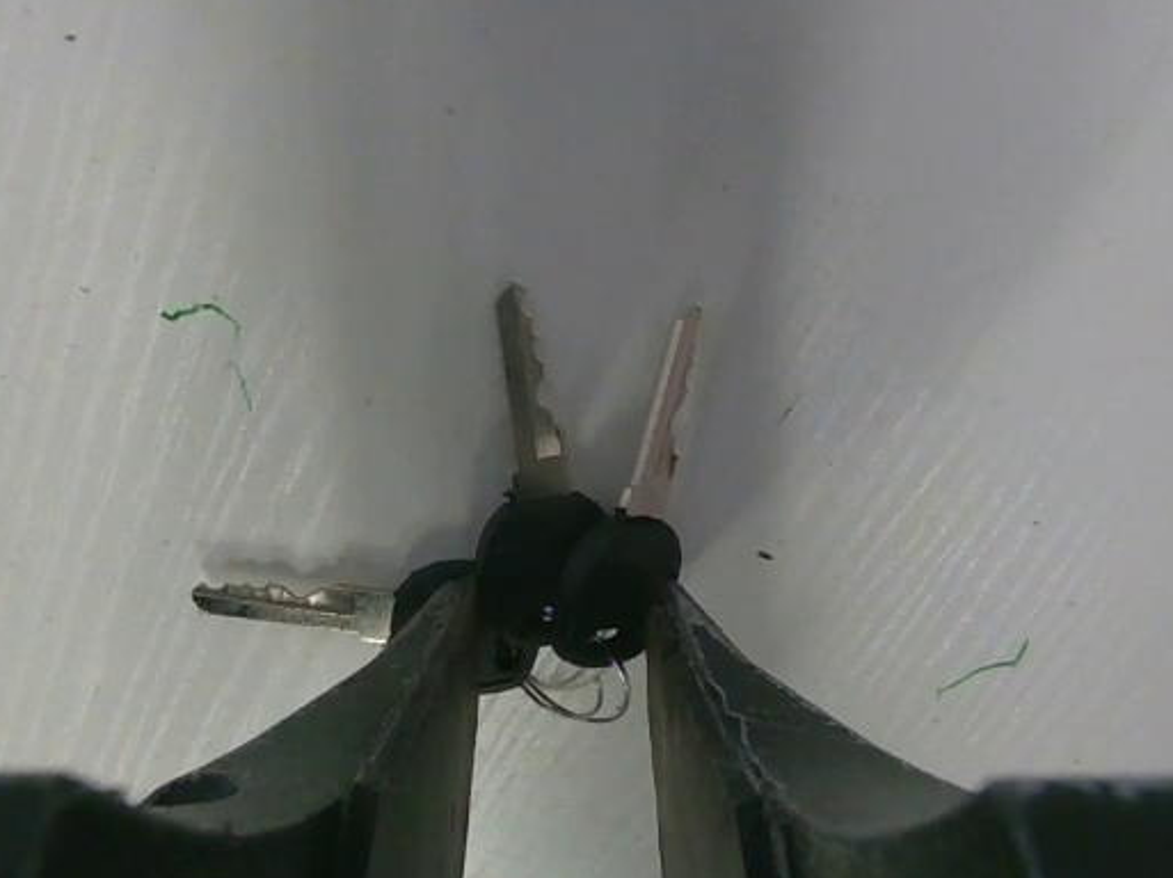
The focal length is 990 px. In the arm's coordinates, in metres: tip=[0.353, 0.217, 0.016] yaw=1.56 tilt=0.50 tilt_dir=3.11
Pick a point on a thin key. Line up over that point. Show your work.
Thin key: pixel (538, 479)
Spot straight below the gripper: (560, 599)
Offset right in the image ≈ -0.003 m
Offset up in the image ≈ 0.017 m
Image right, in the arm's axes = (cos(yaw), sin(yaw)) = (cos(1.56), sin(1.56)) = (0.011, 1.000)
Image up, in the arm's axes = (-sin(yaw), cos(yaw)) = (-1.000, 0.011)
Move = offset right × image right + offset up × image up = -0.003 × (0.011, 1.000) + 0.017 × (-1.000, 0.011) = (-0.017, -0.003) m
Target = tip + move = (0.353, 0.217) + (-0.017, -0.003) = (0.336, 0.214) m
Distance to move = √((-0.017)² + (-0.003)²) = 0.017 m
Lined up already (within 0.02 m)? 0.017 < 0.02, so yes
